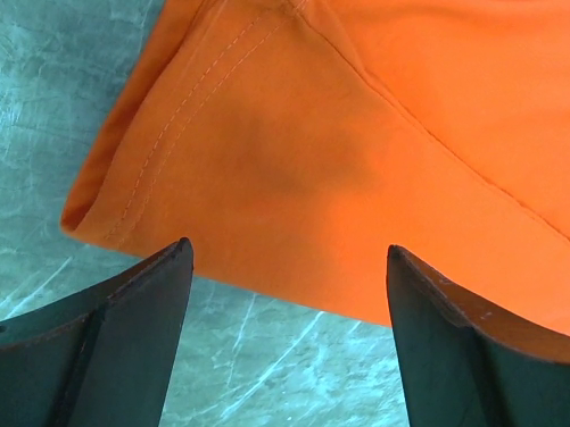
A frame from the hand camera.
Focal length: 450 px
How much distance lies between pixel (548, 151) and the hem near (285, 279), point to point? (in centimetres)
18.5

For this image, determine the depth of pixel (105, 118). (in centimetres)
15.8

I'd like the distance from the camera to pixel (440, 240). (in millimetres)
262

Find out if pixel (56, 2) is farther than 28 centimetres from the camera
No.

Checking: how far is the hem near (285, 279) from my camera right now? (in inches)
8.8

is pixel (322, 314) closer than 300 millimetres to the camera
Yes.

